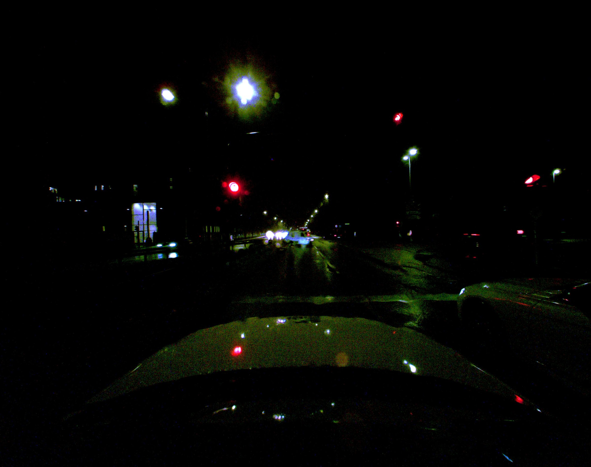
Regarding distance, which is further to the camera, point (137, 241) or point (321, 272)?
point (137, 241)

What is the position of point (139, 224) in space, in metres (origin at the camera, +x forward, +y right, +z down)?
(27.97, -20.21, -1.00)

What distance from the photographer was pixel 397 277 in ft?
24.3

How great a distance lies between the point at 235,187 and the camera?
8869mm

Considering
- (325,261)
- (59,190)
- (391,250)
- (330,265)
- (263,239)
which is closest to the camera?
(59,190)

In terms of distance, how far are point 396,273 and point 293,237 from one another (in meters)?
16.2

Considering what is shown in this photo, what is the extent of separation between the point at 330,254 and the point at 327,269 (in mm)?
6434

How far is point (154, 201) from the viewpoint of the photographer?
42542mm

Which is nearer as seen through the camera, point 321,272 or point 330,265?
point 321,272

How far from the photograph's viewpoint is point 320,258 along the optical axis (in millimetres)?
13015

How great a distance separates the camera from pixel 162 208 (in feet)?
140

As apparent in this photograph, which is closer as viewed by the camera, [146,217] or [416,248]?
[416,248]

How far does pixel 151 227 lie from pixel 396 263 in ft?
98.4

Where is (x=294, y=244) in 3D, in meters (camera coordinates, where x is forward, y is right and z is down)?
(24.18, -0.54, 1.30)

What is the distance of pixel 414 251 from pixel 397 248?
2.63 metres

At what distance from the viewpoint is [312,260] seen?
11.9 meters

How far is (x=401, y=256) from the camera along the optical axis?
42.6ft

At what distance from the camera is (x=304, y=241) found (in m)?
22.9

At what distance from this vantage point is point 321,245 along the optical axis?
24.2 metres

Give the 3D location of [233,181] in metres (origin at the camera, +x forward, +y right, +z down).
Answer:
(8.89, -2.64, -2.00)

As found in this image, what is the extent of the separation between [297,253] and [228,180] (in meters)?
15.3

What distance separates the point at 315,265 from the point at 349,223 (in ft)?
122

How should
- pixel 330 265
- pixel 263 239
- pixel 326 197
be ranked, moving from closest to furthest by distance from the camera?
pixel 330 265 < pixel 263 239 < pixel 326 197
